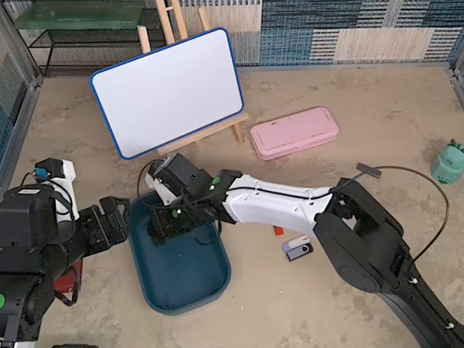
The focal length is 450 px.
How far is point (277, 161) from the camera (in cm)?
104.3
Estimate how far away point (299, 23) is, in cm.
117.2
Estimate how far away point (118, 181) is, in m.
1.017
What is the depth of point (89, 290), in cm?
86.6
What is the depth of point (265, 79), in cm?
122.0
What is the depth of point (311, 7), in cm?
112.7
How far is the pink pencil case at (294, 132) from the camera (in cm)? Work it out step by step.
Edge pixels: (253, 144), (335, 119)
Actual size ≈ 21.4 cm
Size in pixels = √((335 - 253)² + (144 - 119)²) = 86 px
Distance from the camera = focal length · actual size / size in pixels = 450 · 21.4 / 86 = 112.0 cm
